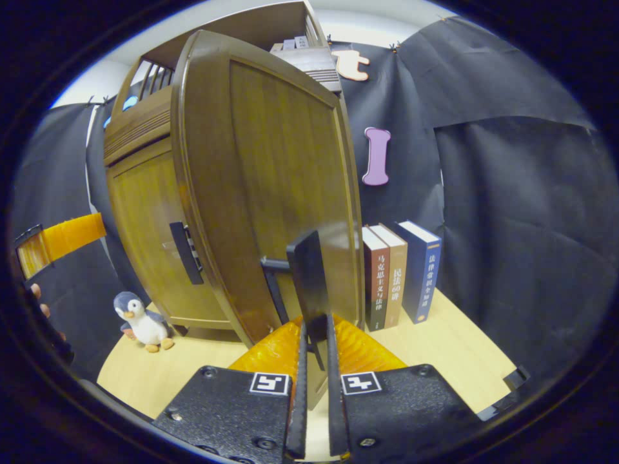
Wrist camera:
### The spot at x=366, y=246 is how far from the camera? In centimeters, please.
43.4

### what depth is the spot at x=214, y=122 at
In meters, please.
0.104

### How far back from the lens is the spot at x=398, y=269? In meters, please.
0.415

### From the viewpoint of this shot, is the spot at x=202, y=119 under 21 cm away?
Yes.

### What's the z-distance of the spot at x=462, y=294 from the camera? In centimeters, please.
77.1

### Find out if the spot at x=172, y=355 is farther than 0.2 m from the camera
Yes.

